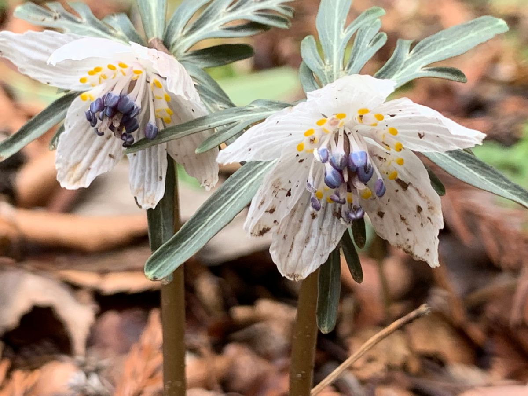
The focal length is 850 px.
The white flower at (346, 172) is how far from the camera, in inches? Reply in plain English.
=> I'd estimate 2.6 inches.
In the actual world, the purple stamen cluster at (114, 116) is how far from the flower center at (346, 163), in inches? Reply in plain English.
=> That's roughly 0.8 inches.
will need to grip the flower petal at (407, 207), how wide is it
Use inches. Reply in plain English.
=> Looks like 0.2 inches.
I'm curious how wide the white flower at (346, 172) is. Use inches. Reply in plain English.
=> Just about 0.7 inches.
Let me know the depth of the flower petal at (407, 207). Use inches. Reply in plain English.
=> Approximately 2.7 inches.
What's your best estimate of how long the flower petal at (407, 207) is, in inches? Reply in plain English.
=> close to 0.4 inches
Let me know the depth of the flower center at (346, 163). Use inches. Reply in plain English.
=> The flower center at (346, 163) sits about 2.6 inches away.
